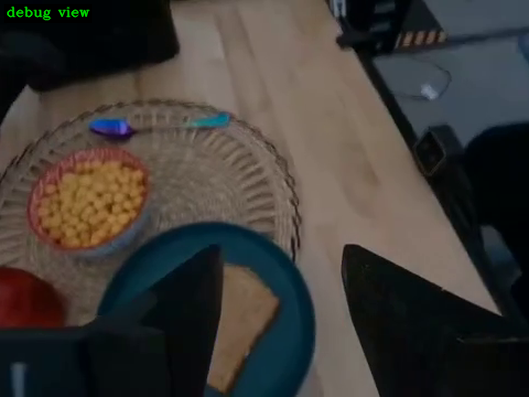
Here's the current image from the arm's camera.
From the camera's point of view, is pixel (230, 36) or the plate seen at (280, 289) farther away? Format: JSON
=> {"result": "pixel (230, 36)"}
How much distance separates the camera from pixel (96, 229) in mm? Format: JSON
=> {"result_mm": 340}
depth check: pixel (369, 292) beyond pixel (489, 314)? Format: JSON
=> {"result": true}
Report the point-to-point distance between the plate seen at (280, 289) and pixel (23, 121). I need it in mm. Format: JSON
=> {"result_mm": 418}
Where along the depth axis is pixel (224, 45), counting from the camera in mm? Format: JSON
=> {"result_mm": 562}
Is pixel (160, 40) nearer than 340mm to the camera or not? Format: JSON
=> {"result": false}
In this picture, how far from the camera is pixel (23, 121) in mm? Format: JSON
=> {"result_mm": 479}
